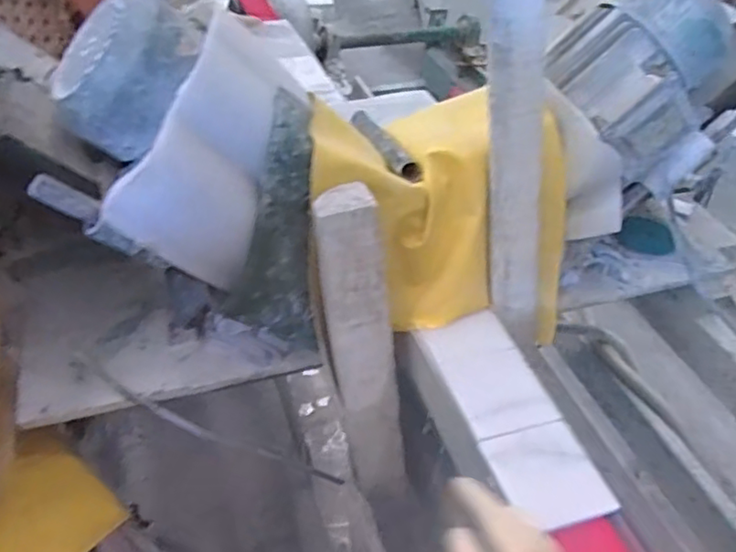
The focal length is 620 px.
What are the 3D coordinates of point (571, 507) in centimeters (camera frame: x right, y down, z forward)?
(19.1, 21.9, 60.3)

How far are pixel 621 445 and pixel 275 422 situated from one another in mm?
857

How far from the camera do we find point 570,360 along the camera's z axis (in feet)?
5.54

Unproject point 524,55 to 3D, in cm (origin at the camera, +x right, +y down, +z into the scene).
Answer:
(16.4, -23.4, 66.8)

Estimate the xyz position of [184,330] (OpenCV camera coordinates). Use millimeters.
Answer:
(-239, 71, 788)

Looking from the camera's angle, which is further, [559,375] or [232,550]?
[559,375]

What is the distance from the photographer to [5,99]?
59.5 cm

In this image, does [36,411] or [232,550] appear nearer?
[36,411]

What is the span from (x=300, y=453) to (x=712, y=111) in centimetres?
98.7

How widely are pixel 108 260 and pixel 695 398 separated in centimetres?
148.1

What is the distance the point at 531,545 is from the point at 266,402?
103.5 centimetres

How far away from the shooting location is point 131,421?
5.039 feet

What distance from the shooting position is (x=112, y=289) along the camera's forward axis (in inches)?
34.27

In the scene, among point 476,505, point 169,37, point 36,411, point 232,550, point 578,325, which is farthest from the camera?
point 578,325

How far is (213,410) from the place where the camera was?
1.50m

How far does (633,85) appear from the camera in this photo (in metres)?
0.74

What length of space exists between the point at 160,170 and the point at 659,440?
4.278 ft

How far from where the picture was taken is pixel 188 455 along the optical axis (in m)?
1.47

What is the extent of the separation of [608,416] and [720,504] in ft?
1.10

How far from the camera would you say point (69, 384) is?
0.73m

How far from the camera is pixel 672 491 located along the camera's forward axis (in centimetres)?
143.3

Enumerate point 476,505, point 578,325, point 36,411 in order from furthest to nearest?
point 578,325, point 36,411, point 476,505
